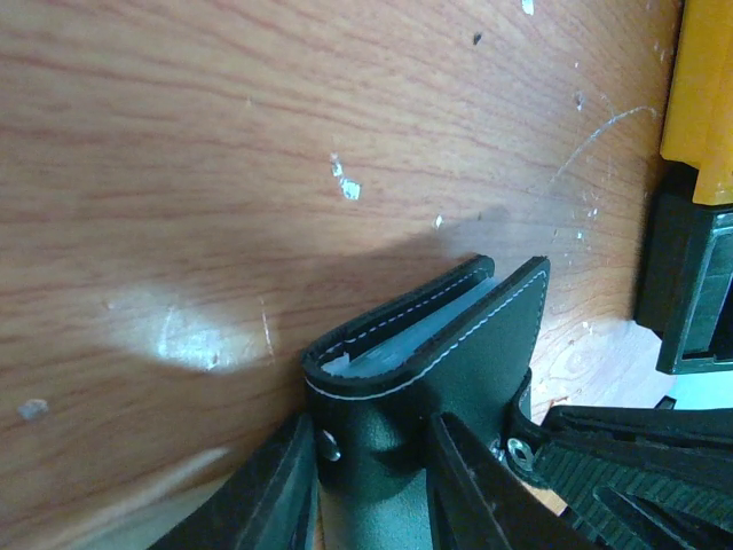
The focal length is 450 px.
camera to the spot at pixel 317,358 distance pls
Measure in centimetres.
8.6cm
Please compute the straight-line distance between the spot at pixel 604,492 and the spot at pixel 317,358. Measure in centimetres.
8.1cm
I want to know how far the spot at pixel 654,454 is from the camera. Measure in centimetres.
9.9cm
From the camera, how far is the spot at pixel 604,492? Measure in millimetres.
109mm
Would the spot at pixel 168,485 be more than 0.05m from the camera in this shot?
yes
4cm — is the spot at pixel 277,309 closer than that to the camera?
no
